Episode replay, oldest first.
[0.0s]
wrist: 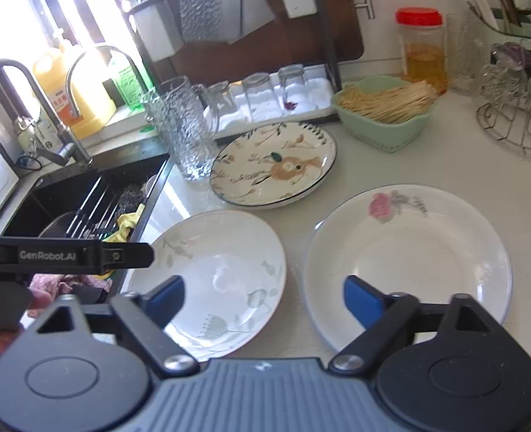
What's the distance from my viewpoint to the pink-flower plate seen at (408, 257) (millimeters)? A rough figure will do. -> 265mm
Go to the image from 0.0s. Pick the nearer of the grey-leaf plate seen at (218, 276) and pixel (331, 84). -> The grey-leaf plate seen at (218, 276)
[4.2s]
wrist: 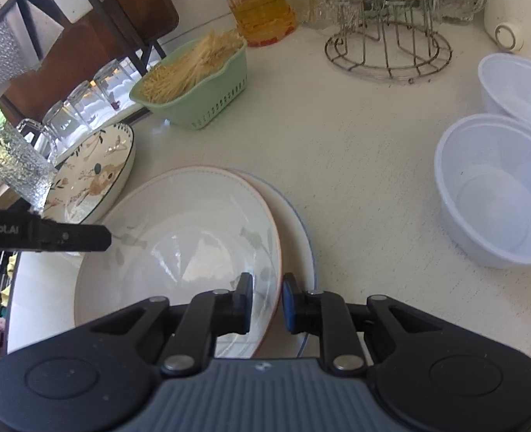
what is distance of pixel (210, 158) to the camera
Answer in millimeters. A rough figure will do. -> 294mm
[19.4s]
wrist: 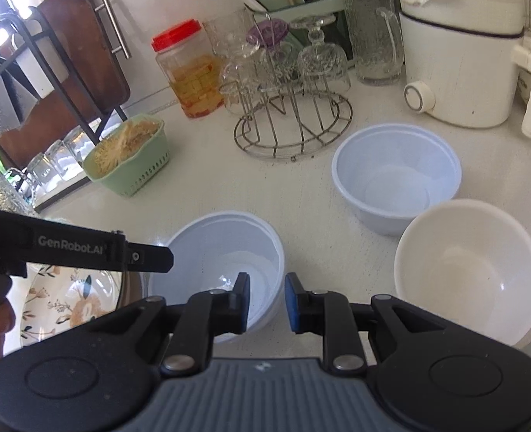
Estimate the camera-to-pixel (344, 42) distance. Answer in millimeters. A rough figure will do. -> 413mm
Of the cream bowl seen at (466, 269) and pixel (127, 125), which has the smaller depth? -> The cream bowl seen at (466, 269)
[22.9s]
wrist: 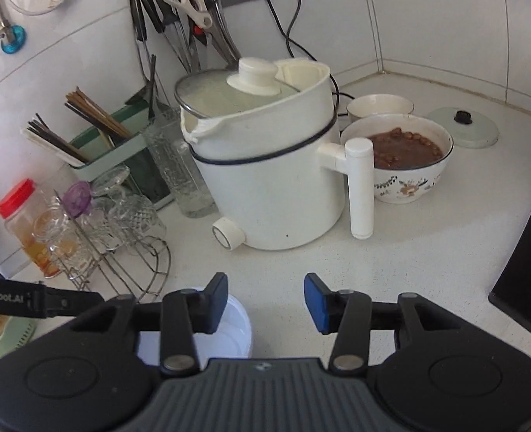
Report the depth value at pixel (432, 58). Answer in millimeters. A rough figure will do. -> 583mm
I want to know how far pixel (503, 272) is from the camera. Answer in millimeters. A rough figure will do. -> 216mm
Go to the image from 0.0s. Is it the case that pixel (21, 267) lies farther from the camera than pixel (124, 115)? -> Nope
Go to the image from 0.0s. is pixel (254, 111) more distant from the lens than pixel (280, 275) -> Yep
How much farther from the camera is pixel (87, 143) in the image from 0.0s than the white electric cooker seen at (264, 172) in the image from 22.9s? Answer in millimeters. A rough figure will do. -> 468mm
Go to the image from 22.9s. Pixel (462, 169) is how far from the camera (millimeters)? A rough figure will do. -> 359mm
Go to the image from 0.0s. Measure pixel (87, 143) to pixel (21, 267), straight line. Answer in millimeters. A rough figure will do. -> 765mm
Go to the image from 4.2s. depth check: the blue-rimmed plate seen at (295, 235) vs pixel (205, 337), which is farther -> The blue-rimmed plate seen at (295, 235)
